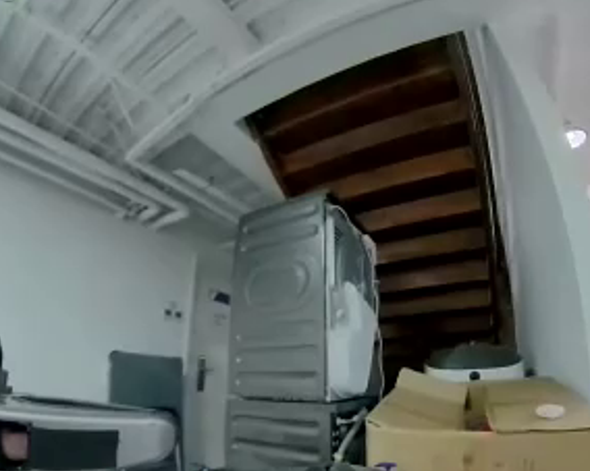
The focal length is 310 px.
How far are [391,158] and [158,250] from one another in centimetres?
212.3

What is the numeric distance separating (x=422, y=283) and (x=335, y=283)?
52.24 inches

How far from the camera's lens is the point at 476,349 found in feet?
4.333

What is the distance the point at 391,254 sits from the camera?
219.9cm

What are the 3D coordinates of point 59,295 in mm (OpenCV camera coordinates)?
(-1711, 350, 1983)

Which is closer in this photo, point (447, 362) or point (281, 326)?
point (281, 326)

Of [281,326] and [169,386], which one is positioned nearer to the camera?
[281,326]

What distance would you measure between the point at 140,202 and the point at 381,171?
74.08 inches

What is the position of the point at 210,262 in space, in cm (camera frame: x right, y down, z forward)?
(-88.4, 26.5, 327.0)

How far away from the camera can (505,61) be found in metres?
1.060

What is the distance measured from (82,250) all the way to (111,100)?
43.72 inches

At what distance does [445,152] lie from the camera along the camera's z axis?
1770mm

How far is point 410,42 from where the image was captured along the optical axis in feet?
4.427

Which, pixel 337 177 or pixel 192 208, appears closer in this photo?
pixel 337 177

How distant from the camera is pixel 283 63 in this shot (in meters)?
1.516

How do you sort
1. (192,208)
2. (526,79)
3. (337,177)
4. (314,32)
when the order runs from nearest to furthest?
(526,79) < (314,32) < (337,177) < (192,208)

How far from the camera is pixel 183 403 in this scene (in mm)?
2293

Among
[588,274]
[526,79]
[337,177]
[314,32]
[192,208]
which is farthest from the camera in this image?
[192,208]

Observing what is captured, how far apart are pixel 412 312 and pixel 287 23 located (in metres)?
2.147

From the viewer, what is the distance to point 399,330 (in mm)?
2622

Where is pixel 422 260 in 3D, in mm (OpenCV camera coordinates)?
(936, 159, 2198)

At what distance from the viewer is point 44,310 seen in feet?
6.119

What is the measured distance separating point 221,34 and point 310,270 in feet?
3.992
